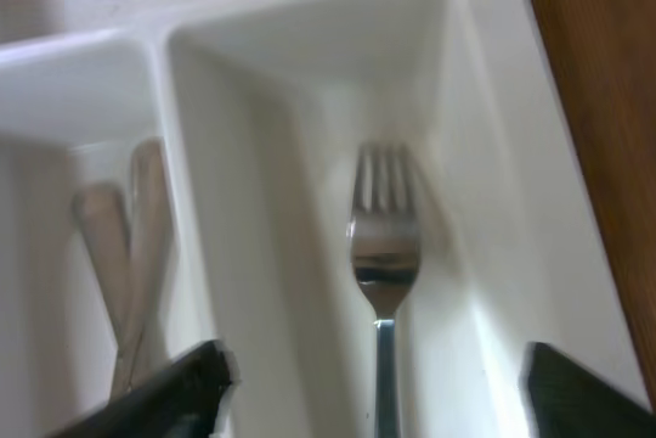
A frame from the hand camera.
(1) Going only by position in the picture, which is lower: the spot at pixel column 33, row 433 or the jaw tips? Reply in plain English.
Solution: In the picture, the spot at pixel column 33, row 433 appears lower than the jaw tips.
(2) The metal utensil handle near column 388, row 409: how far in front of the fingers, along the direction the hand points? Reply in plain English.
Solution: 3.5 cm ahead.
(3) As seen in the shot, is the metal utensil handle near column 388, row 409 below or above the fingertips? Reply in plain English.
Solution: In the shot, the metal utensil handle near column 388, row 409 is below the fingertips.
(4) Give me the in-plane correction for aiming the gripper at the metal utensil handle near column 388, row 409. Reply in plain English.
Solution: Just 0.6 cm right and 5.8 cm down.
